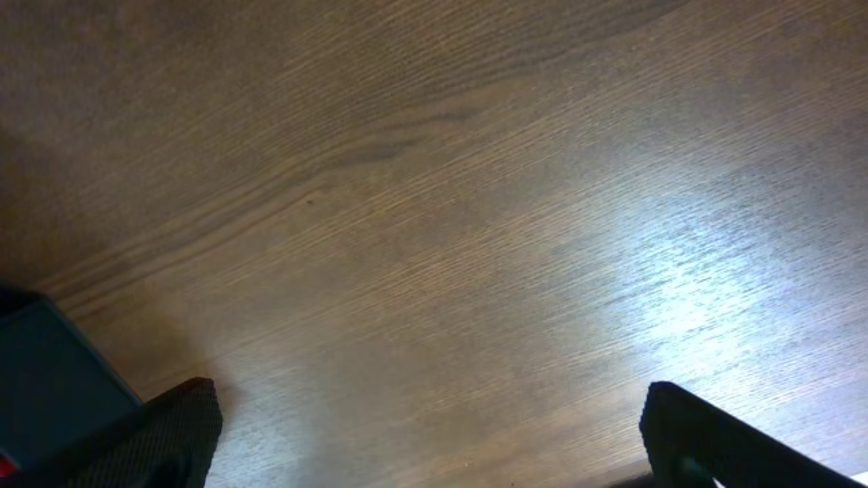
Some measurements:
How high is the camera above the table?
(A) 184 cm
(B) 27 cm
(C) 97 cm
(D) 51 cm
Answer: (B)
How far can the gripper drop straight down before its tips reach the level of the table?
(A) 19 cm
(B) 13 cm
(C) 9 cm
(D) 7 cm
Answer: (A)
